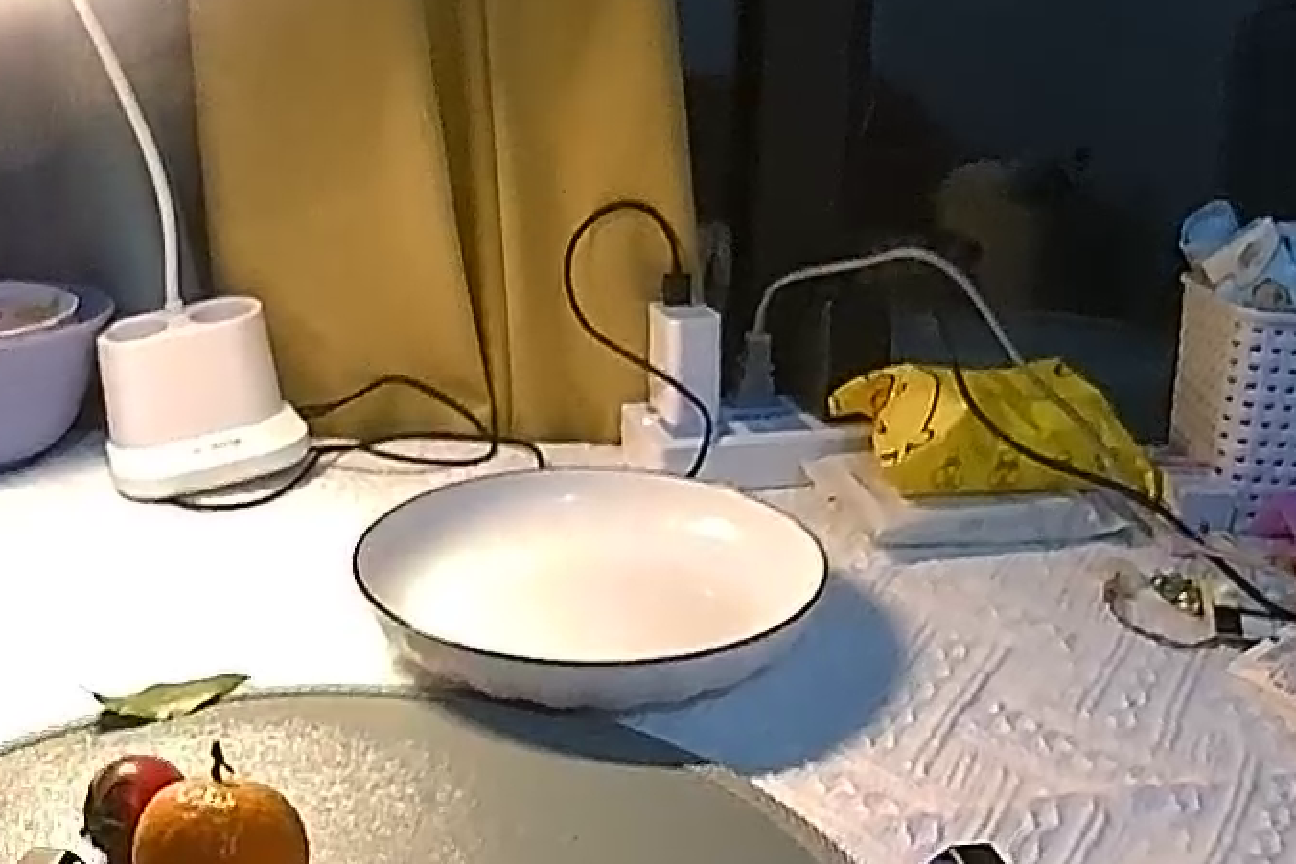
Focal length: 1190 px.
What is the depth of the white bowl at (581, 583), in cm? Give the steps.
True size ≈ 16.9 cm
Edge pixels: (361, 590), (821, 590)
Size in pixels = 821 - 361 = 460 px
Distance = focal length * true size / size in pixels = 1190 * 16.9 / 460 = 43.7 cm
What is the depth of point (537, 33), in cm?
55.2
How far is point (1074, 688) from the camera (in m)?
0.40
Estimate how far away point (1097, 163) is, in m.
0.64
